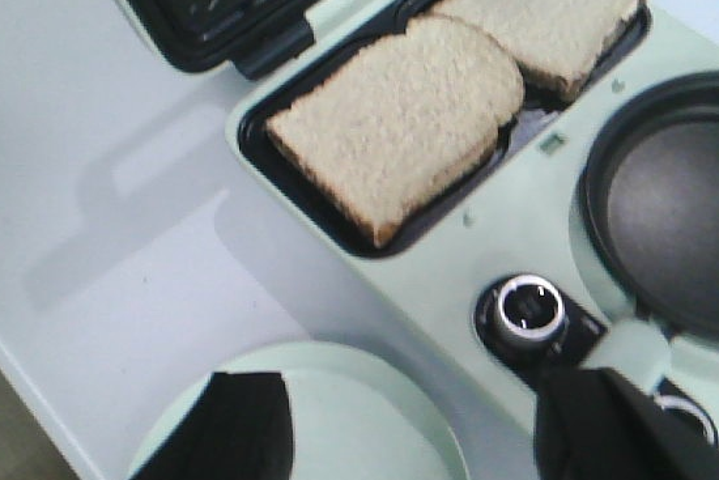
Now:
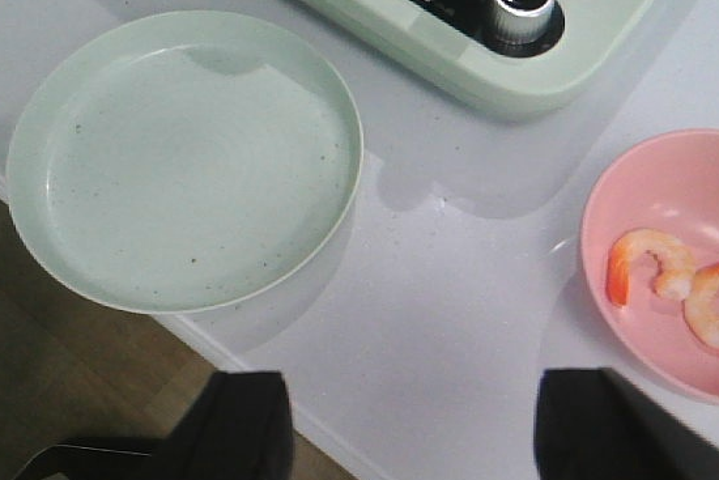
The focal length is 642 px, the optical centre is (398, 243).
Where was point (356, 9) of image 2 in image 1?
[483, 391]
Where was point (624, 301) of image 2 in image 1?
out of view
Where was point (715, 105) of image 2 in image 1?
out of view
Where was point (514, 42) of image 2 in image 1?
hidden
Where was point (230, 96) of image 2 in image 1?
[343, 431]
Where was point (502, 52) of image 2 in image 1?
out of view
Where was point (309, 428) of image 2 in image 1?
out of view
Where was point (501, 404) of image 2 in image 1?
out of view
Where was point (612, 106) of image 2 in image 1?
out of view
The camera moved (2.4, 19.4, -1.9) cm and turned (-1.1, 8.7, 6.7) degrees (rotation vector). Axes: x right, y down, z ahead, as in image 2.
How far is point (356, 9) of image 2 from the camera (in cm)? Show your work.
In image 1: (483, 391)
Lens distortion: small
With the camera's turn undone = (483, 391) rotated by (1.1, -8.7, -6.7) degrees = (401, 372)
Shift in y = 372 - 9 = 363 px
Pixels from centre = 372 - 243 = 129 px
Depth = (focal length × move down - pixels from centre × move ahead) / shift = (642 × 19.4 - 129 × (-1.9)) / 363 = (12454.8 - (-245.1)) / 363 = 12699.9 / 363 = 35.0 cm
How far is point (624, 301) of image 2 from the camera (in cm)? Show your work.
In image 1: out of view, so can't triangulate
Estimated depth ≈ 33.3 cm
